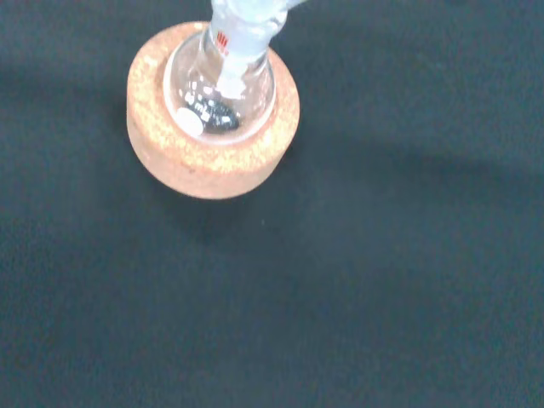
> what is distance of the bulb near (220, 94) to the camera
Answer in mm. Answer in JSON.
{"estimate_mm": 221}
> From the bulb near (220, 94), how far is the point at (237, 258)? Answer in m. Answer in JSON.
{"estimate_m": 0.076}
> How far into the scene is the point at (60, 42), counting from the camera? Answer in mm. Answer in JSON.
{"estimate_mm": 258}
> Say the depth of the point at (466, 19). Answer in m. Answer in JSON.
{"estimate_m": 0.340}
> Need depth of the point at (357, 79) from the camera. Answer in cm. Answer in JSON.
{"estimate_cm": 29.9}
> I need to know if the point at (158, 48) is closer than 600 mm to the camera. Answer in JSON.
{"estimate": true}
